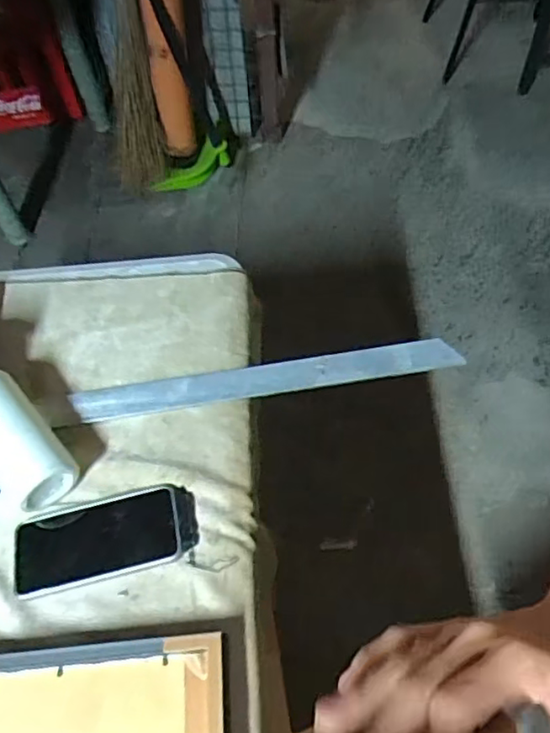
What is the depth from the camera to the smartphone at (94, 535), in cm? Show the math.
Edge pixels: (14, 563), (196, 517)
True size across the line of sight ≈ 18.4 cm
Size in the image = sqrt((196 - 14)^2 + (563 - 517)^2) = 188 px
Focal length ≈ 620 px
Distance = focal length * true size / size in the image = 620 * 18.4 / 188 = 60.7 cm
